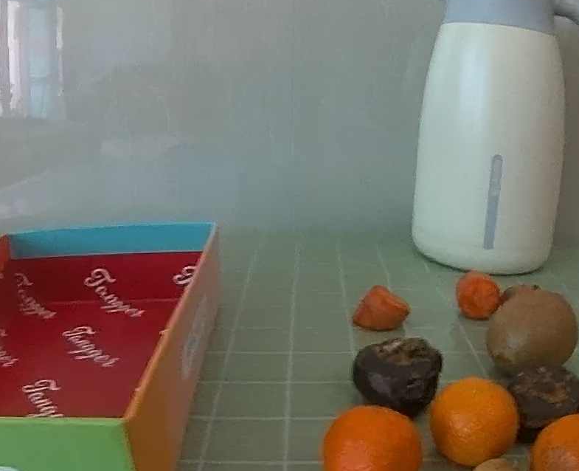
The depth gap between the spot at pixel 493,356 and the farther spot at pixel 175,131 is 27.1 cm.
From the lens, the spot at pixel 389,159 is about 54.2 cm away.
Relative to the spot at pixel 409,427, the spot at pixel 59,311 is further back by 17.4 cm.
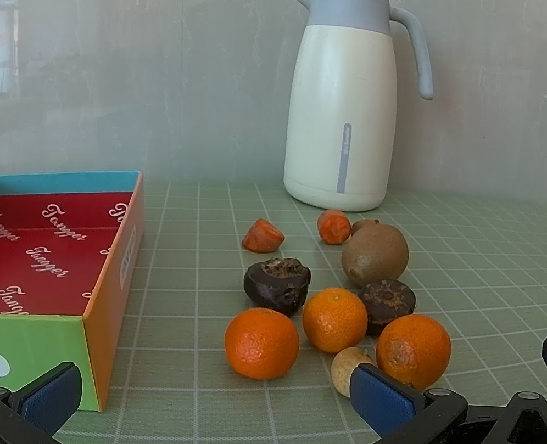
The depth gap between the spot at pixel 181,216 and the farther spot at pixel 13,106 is 6.5 cm.
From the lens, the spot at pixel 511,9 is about 52.2 cm away.
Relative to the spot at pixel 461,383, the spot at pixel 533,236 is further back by 25.7 cm.
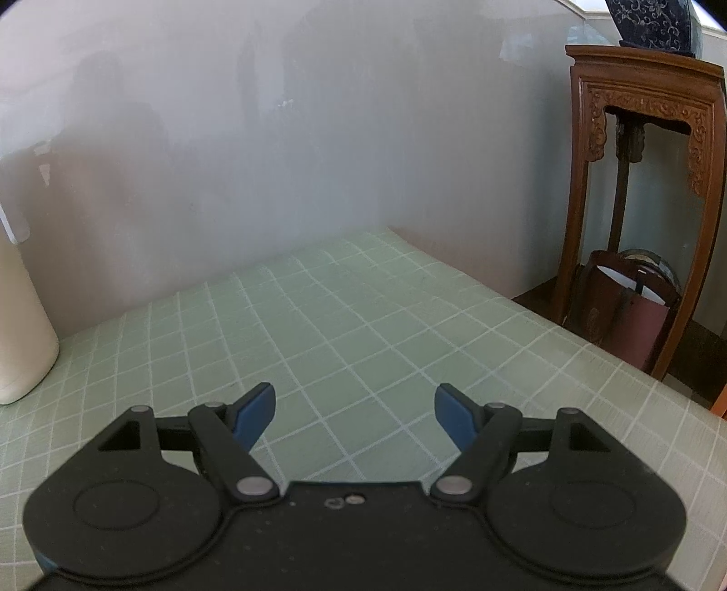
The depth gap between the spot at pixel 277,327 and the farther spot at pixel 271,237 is 13.4 cm.
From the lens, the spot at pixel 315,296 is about 32.3 cm away.
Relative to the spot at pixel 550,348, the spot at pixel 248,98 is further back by 11.1 cm.
